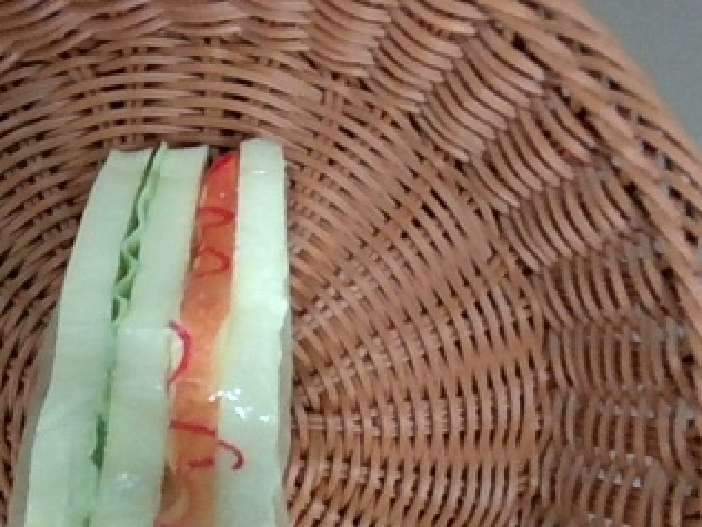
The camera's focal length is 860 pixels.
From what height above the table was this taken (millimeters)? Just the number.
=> 254
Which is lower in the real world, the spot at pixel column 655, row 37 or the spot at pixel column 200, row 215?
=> spot at pixel column 655, row 37
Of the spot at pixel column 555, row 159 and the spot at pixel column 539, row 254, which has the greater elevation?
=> spot at pixel column 555, row 159
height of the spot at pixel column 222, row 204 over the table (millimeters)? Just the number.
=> 47
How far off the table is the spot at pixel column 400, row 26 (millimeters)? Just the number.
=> 37
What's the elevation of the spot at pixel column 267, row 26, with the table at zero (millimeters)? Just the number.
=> 20
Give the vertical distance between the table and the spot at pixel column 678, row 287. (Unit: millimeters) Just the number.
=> 54
